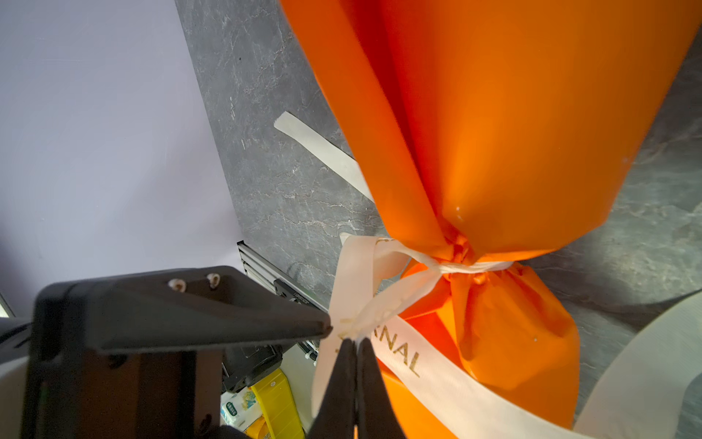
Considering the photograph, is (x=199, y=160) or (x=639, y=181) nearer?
(x=639, y=181)

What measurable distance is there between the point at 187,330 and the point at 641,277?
20.0 centimetres

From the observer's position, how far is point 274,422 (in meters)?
0.675

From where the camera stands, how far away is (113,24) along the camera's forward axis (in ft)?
1.461

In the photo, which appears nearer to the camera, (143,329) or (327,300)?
(143,329)

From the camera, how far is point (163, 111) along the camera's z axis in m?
0.511

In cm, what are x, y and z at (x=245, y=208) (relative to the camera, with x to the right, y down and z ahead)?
(-23.5, -0.7, 52.8)

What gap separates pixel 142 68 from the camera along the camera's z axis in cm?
47.9

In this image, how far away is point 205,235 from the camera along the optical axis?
0.607 m

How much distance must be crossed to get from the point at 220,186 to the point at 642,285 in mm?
683

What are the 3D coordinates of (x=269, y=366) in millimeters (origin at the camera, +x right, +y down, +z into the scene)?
(-122, 208, 353)

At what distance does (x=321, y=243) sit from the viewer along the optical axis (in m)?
0.332

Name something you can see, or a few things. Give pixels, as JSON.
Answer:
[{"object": "ribbon", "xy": [437, 376]}, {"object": "knot", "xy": [460, 266]}]

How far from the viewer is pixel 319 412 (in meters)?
0.060

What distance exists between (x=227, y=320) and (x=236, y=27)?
0.372 m

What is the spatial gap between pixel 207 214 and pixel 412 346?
62.5 centimetres

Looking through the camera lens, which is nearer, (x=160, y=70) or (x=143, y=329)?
(x=143, y=329)

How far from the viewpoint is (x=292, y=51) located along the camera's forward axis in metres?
0.255
